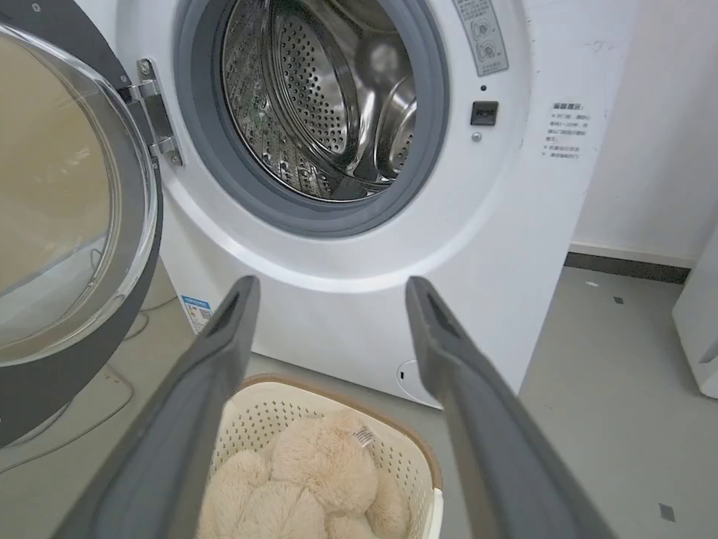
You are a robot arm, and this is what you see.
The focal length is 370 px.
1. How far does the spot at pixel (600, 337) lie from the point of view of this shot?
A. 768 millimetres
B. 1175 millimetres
A
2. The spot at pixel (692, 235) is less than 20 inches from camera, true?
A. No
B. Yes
A
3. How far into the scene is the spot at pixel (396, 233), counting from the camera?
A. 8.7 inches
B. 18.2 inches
B
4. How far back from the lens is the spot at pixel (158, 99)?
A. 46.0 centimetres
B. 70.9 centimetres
A
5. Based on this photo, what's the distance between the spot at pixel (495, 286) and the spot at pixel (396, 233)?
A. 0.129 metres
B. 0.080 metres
A
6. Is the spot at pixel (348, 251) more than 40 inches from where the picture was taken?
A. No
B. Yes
A
